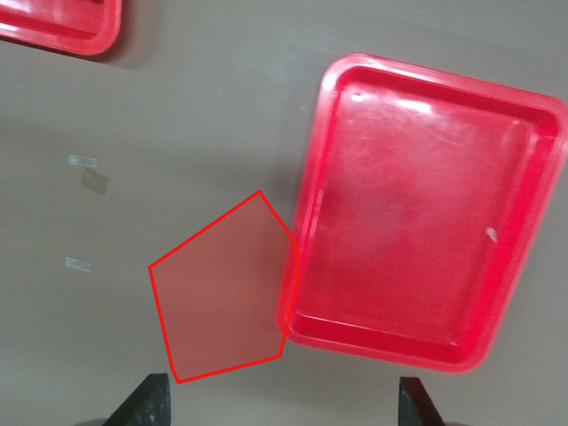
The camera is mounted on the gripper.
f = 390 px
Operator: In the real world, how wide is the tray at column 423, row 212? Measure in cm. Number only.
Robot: 26.6
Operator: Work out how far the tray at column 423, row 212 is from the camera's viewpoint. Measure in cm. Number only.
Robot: 45.6
